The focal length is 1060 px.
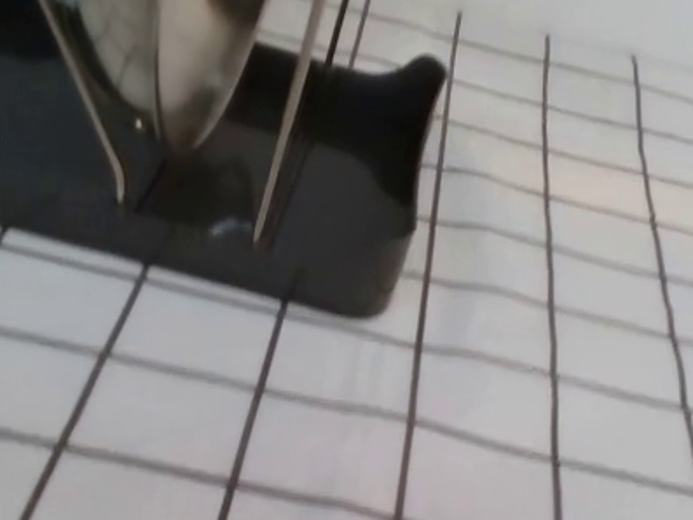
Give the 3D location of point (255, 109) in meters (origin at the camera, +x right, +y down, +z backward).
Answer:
(-0.038, -0.063, -0.455)

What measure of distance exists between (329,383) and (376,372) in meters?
0.018

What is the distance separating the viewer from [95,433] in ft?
1.002

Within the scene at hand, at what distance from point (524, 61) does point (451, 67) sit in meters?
0.044

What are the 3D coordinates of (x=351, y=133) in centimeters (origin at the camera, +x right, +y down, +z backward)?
(0.2, -5.4, -45.6)

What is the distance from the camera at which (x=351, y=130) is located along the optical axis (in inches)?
18.02

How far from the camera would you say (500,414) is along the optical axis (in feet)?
1.131

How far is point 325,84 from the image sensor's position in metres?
0.464

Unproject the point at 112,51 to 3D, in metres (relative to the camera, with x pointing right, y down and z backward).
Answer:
(-0.064, -0.057, -0.299)

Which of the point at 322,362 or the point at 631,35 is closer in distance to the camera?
the point at 322,362

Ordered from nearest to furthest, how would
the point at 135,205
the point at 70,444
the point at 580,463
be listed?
1. the point at 70,444
2. the point at 580,463
3. the point at 135,205

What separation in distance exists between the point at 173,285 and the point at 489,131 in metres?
0.186

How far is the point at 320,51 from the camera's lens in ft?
1.672

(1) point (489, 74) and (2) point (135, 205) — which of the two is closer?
(2) point (135, 205)

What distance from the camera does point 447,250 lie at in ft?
1.344

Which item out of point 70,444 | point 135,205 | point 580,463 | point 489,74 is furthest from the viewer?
point 489,74

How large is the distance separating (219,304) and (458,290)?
0.296 ft

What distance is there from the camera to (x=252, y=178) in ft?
1.372

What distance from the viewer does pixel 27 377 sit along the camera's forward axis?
0.317 metres

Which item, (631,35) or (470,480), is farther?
(631,35)

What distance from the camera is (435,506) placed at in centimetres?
30.9

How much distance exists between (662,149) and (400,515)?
274mm

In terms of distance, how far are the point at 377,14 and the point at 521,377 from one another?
251mm
